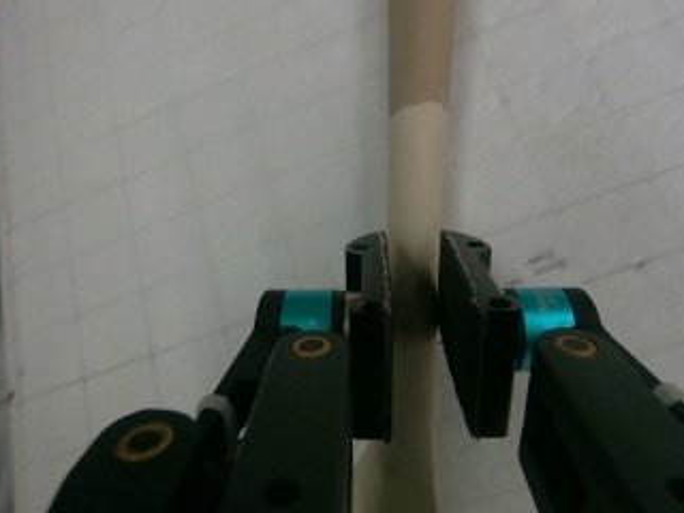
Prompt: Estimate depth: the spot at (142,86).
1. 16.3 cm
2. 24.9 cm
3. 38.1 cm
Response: 1. 16.3 cm

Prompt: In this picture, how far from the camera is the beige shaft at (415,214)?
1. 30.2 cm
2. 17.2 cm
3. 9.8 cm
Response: 3. 9.8 cm

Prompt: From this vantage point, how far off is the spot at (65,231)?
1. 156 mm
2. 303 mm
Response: 1. 156 mm

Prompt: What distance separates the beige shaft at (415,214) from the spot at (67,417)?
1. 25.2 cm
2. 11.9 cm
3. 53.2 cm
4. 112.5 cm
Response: 2. 11.9 cm

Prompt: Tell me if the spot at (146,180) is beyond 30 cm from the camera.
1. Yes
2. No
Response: 2. No

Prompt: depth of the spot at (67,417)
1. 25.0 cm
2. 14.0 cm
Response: 2. 14.0 cm

